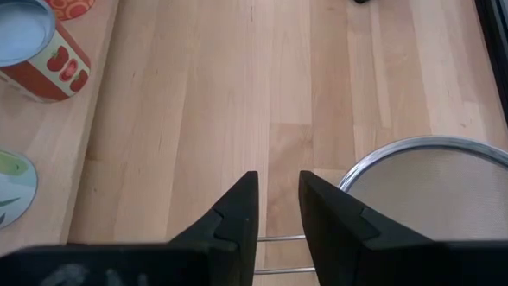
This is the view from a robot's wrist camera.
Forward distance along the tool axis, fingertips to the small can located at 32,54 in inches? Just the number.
4.1
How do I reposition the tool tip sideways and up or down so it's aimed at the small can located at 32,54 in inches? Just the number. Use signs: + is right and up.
(-6.5, 1.7)
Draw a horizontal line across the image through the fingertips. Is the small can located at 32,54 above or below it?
above
